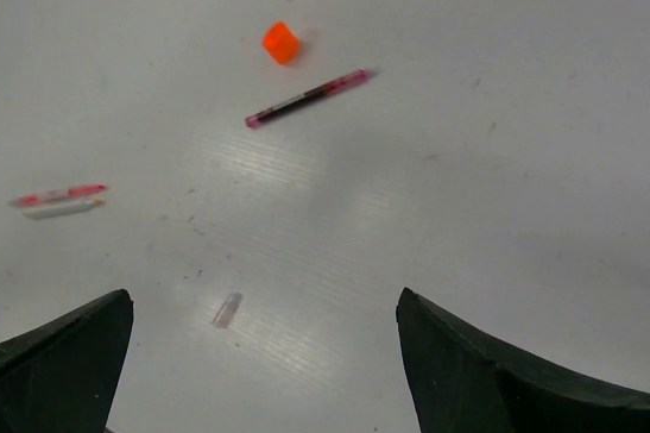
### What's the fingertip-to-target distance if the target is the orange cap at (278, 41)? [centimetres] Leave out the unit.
30.9

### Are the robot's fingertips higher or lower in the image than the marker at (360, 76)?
lower

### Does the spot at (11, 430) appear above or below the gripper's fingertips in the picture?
below

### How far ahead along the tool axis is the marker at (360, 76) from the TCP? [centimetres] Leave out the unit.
27.0

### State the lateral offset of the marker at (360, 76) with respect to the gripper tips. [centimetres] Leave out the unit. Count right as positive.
+7.0

